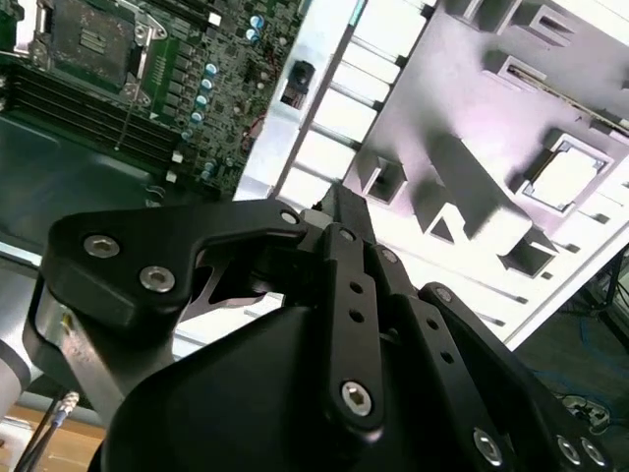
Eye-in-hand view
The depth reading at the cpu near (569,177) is 13.4 inches.
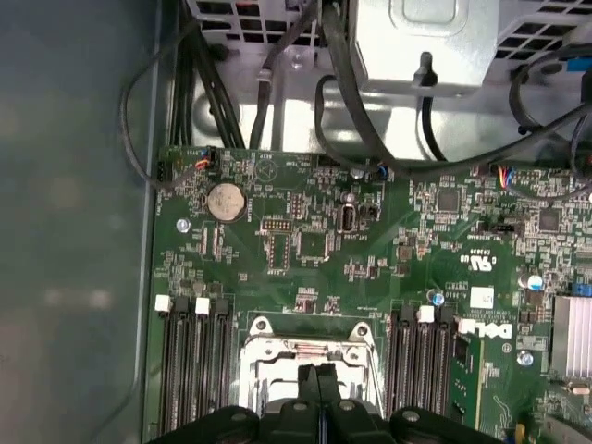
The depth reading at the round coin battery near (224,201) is 7.8 inches.
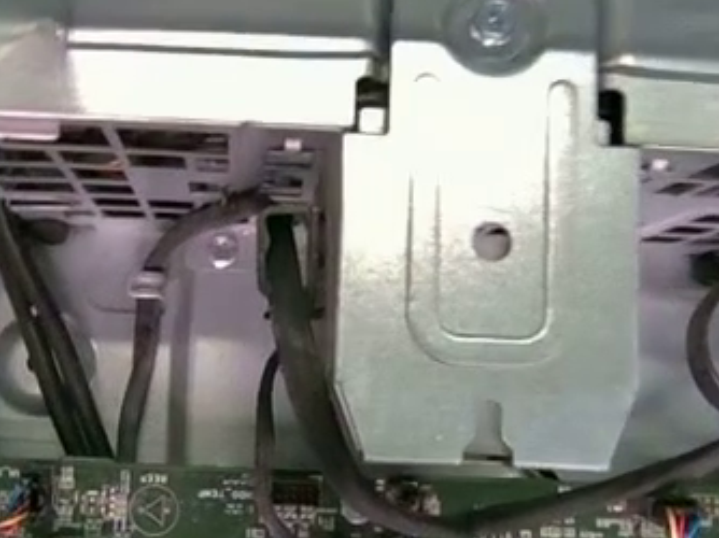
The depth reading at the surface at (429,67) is 5.6 inches.
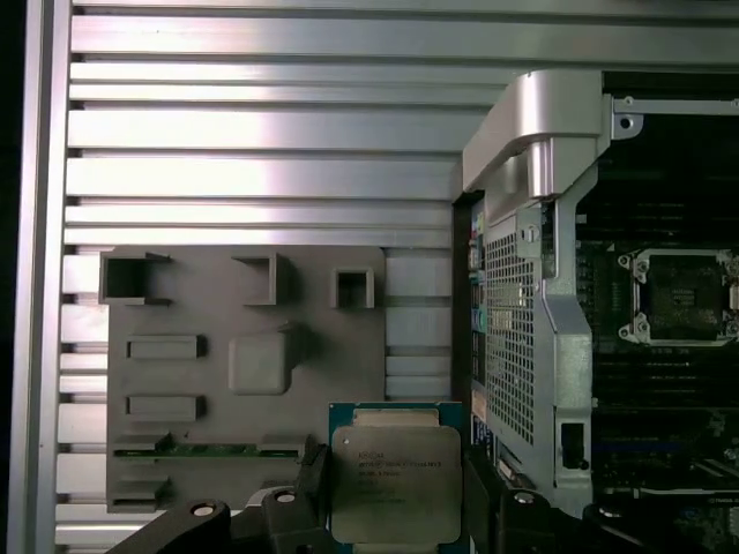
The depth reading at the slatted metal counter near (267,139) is 14.7 inches.
